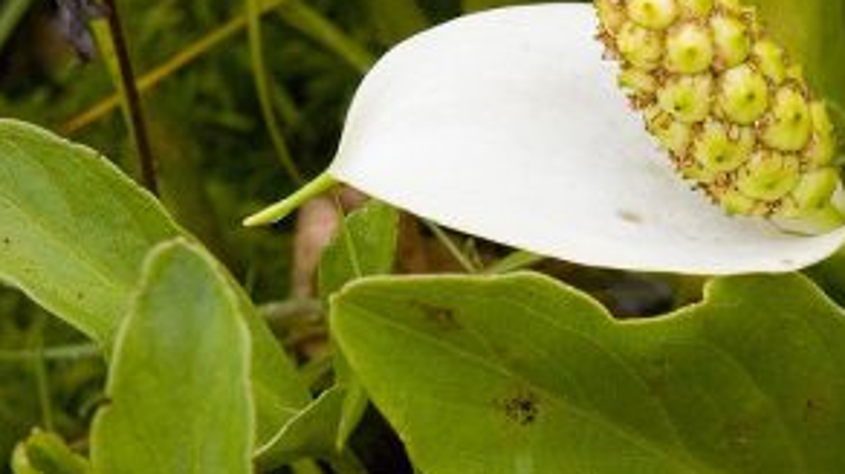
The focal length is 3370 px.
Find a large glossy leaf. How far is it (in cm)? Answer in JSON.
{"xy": [675, 443], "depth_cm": 25.2}
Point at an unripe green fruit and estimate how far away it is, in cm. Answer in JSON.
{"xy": [716, 85], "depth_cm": 24.3}
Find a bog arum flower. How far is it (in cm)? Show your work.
Pixel: (594, 151)
Edges: (351, 117), (831, 145)
Apparent size = sqrt((831 - 351)^2 + (145 - 117)^2) = 481 px
True size: about 3.5 cm
Depth = focal length * true size / apparent size = 3370 * 3.5 / 481 = 24.5 cm
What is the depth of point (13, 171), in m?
0.258
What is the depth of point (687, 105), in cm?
24.2
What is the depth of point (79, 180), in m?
0.259
